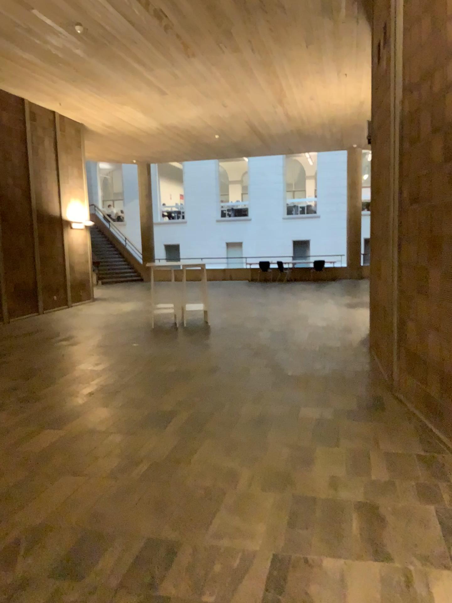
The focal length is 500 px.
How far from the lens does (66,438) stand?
4078 mm

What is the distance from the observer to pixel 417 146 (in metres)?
4.10

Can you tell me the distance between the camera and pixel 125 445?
12.8ft

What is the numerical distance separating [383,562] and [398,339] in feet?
8.74

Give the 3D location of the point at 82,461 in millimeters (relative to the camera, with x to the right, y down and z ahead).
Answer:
(-1048, 1173, 3652)

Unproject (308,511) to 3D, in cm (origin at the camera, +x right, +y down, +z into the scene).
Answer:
(47, 122, 290)

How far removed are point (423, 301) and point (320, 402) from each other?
1.38 meters

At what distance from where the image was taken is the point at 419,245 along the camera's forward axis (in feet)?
13.8

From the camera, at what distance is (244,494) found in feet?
10.2

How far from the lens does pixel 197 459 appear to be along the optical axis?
11.9 ft

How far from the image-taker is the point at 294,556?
2.51 m

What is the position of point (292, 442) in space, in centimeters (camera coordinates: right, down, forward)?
(50, 110, 389)

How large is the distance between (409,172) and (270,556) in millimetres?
3203

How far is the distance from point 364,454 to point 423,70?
294 centimetres

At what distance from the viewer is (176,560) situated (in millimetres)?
2494

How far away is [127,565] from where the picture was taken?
2465 mm

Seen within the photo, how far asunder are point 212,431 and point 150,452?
591 millimetres
